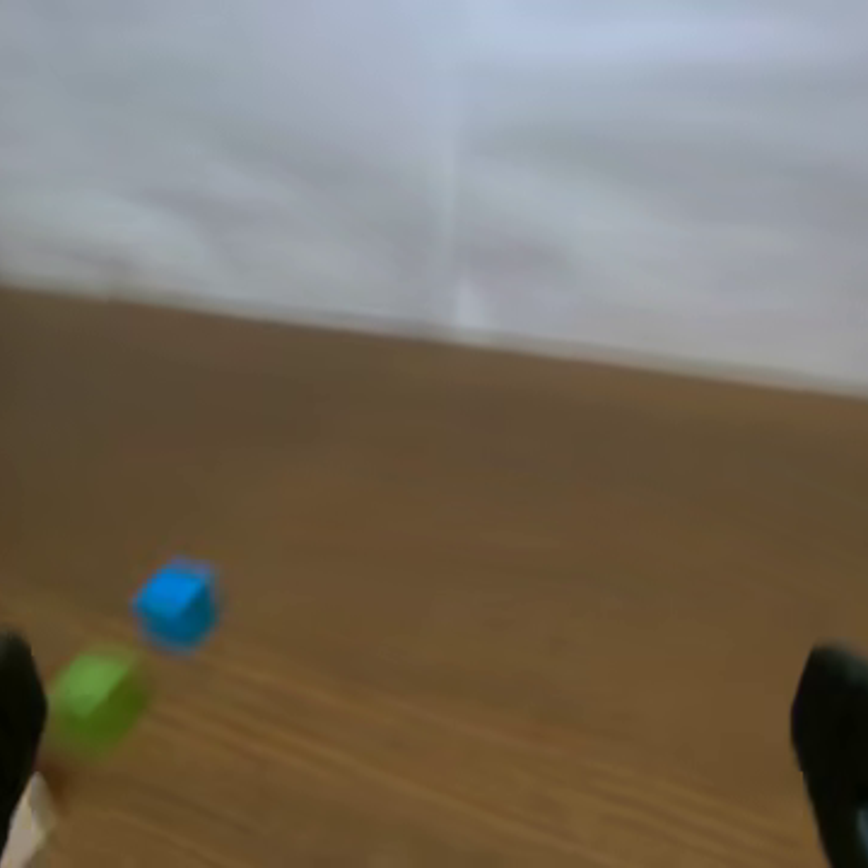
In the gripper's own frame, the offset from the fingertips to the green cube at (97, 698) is 134 millimeters to the left, 173 millimeters down and 160 millimeters forward.
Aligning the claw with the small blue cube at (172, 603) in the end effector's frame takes 120 millimeters to the left and 173 millimeters down.
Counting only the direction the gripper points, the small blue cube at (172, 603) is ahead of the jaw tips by 220 millimeters.
